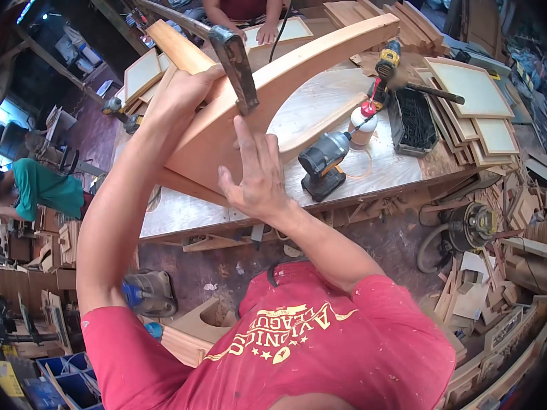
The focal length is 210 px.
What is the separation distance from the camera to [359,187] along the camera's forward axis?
561 mm

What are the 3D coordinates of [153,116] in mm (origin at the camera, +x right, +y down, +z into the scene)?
(-137, -101, 198)

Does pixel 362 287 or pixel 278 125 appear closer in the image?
pixel 362 287

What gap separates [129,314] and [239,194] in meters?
0.223

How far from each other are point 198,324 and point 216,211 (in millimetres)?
797

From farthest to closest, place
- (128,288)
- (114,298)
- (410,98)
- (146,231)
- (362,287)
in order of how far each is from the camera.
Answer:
(128,288) > (146,231) > (410,98) > (362,287) > (114,298)

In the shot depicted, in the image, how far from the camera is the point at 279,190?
316mm

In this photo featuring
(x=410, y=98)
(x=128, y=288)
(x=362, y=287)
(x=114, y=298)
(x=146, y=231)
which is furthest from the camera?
(x=128, y=288)

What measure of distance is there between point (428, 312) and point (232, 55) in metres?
1.694

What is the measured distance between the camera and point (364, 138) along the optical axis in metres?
0.515

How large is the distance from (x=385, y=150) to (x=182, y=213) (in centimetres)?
67.8

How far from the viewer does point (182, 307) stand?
1.485 meters

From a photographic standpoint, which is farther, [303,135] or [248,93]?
[303,135]

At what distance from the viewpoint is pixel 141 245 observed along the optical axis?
5.409 feet

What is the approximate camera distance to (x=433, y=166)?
53.4cm

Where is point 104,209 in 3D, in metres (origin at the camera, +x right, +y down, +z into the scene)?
(-0.180, 0.006, 0.171)

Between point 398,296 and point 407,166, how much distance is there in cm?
43.8

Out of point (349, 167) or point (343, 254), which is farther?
point (349, 167)

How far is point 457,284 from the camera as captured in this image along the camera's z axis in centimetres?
103.6

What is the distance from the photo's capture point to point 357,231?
1310 millimetres

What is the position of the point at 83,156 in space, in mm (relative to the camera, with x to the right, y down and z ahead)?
(-2934, -746, 2195)

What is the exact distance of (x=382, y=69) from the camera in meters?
0.416

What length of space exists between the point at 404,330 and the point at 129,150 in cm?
38.7
